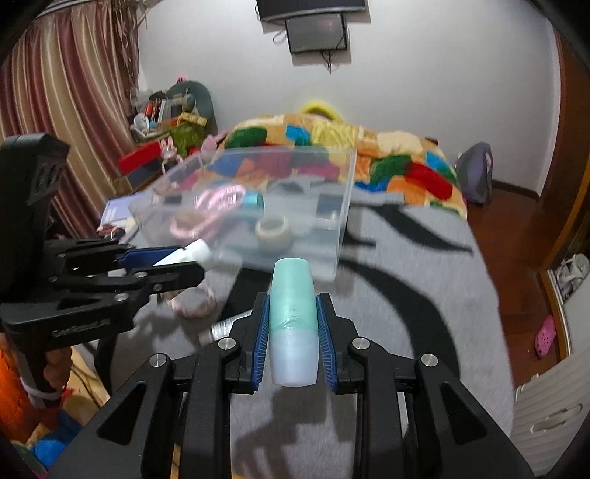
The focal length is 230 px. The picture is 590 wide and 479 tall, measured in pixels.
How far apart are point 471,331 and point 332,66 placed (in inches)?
66.79

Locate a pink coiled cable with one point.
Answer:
(207, 210)

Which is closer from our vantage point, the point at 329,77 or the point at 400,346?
the point at 400,346

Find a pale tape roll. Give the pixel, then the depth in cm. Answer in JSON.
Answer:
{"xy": [273, 230], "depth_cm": 18.7}

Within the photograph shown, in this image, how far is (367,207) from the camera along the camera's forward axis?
0.962ft

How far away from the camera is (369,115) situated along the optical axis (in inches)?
54.96

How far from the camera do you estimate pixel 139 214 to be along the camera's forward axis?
232 mm

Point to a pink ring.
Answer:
[194, 303]

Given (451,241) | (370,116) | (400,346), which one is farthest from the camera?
(370,116)

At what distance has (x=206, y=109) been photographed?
1517mm

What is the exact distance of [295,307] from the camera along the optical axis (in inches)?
4.26

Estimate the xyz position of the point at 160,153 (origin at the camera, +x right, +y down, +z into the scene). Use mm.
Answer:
(-743, -521, 1078)

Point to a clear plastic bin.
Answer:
(342, 206)

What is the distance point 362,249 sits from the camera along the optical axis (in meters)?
0.24

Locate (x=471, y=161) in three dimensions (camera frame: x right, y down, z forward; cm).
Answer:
(128.3, -58.5, 114.4)

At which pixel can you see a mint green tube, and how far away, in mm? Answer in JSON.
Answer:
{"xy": [292, 324], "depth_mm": 102}

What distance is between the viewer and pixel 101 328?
72mm

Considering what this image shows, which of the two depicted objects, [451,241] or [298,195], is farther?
[298,195]

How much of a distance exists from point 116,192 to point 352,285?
4.757 feet

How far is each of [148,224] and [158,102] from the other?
6.392ft

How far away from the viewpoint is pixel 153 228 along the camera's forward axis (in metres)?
0.24

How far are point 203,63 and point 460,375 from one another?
2.15 m

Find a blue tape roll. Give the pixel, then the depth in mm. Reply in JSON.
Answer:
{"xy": [253, 200], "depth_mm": 264}
